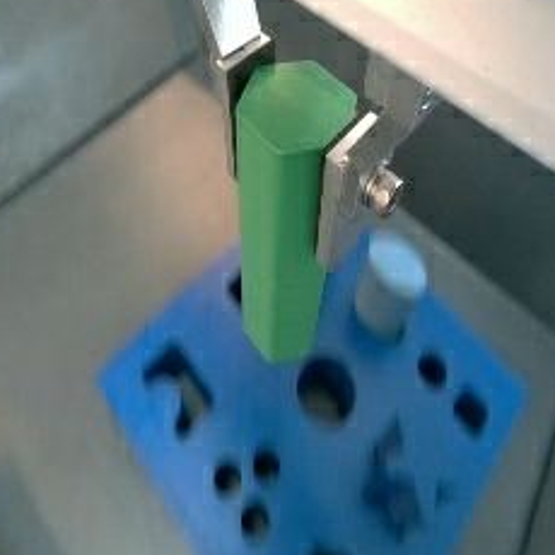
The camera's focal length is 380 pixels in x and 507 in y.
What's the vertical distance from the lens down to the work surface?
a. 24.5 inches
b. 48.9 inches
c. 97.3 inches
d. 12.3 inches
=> d
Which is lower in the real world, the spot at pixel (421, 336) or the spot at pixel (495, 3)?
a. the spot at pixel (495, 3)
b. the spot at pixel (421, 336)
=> b
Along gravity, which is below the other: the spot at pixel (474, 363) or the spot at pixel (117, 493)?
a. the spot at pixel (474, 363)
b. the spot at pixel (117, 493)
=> b
